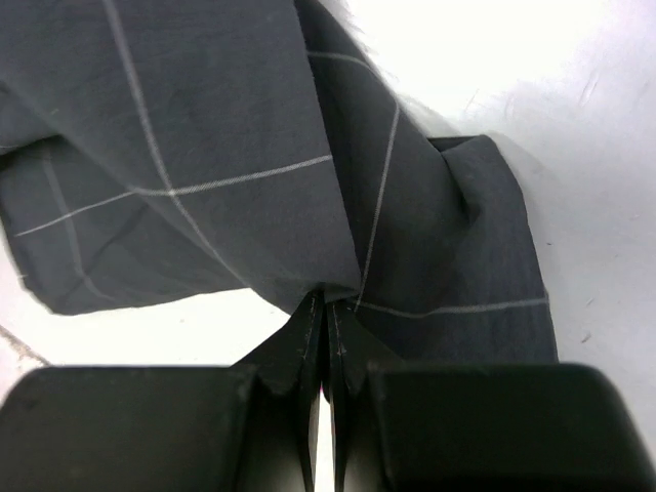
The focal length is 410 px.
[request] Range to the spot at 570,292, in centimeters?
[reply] 15.8 cm
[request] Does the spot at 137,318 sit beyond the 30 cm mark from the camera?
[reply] nope
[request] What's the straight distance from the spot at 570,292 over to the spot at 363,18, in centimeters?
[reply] 13.3 cm
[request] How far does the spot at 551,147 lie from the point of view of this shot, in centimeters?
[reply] 14.6 cm
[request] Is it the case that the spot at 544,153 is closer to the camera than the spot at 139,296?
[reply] yep
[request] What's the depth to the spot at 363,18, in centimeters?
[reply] 15.4 cm
